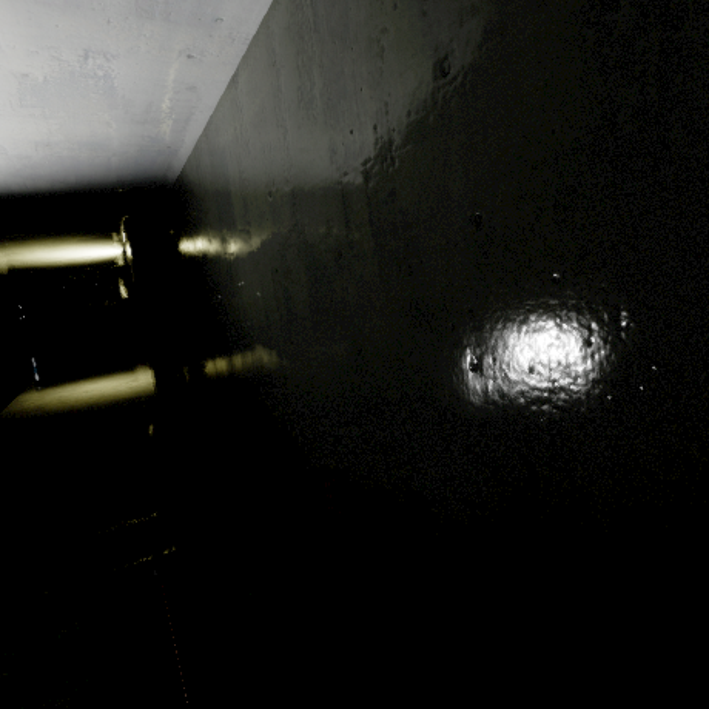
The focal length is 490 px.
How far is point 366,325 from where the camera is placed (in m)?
2.38

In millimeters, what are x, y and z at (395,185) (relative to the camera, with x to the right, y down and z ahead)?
(165, -673, 1944)

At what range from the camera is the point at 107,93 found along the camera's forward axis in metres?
3.67

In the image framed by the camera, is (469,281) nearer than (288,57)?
Yes

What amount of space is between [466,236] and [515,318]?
334 millimetres

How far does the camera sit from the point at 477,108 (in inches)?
58.3

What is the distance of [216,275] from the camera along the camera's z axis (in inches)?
204

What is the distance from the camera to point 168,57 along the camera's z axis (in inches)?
128

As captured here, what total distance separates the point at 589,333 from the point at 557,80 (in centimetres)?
64

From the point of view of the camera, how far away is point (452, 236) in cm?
169

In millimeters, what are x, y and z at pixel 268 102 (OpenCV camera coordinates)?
(-509, -1531, 3002)

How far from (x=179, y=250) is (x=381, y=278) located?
5692 millimetres

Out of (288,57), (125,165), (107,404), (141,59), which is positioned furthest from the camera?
(107,404)

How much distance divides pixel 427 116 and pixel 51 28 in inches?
95.1

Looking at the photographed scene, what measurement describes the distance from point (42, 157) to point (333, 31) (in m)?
4.13

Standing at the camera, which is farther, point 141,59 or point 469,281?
point 141,59

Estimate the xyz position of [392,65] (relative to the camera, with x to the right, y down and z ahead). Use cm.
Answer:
(14, -108, 183)

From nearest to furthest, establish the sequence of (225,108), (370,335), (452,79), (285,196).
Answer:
(452,79) → (370,335) → (285,196) → (225,108)

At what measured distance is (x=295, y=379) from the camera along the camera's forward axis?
3485 mm

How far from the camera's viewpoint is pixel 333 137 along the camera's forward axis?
2336 mm

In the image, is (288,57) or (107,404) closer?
(288,57)

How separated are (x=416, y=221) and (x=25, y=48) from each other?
2.75 m

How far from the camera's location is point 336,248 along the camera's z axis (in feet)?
8.26
